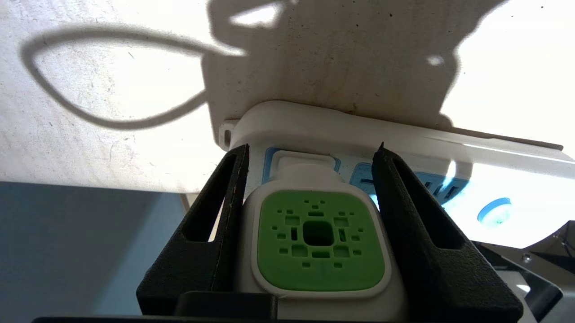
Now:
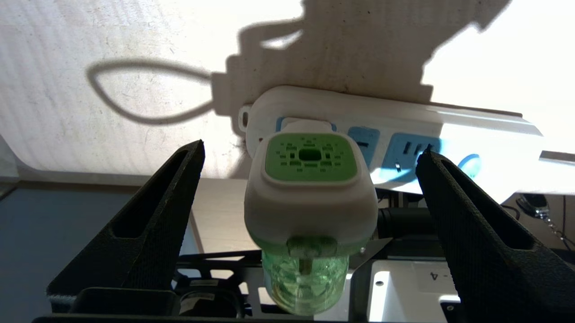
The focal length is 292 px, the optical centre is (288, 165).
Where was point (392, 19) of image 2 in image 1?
[422, 25]
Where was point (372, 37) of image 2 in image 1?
[393, 48]
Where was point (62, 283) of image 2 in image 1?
on the gripper
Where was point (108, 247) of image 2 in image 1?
on the gripper
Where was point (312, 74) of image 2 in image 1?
[312, 88]
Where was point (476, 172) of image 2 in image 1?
[504, 219]
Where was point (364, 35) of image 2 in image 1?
[383, 45]
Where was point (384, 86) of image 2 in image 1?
[401, 106]
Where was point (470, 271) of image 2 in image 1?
on the gripper
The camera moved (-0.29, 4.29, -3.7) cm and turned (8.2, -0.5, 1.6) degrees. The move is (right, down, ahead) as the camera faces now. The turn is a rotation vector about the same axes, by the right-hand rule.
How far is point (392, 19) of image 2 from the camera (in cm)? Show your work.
Same point in image 1: (422, 25)
Lens distortion: small
Corrected for the turn = (422, 25) rotated by (-8.2, 0.5, -1.6) degrees = (414, 70)
Shift in y = 70 - 19 = 51 px
Pixels from centre = 70 - 165 = -95 px
Depth = (focal length * move down - pixels from centre * move ahead) / shift = (292 * 4.29 - (-95) * (-3.7)) / 51 = (1252.68 - 351.5) / 51 = 901.18 / 51 = 17.7 cm
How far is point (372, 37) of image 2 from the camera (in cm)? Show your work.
Same point in image 1: (393, 48)
Lens distortion: small
Corrected for the turn = (393, 48) rotated by (-8.2, 0.5, -1.6) degrees = (388, 91)
Shift in y = 91 - 37 = 54 px
Pixels from centre = 91 - 165 = -74 px
Depth = (focal length * move down - pixels from centre * move ahead) / shift = (292 * 4.29 - (-74) * (-3.7)) / 54 = (1252.68 - 273.8) / 54 = 978.88 / 54 = 18.1 cm
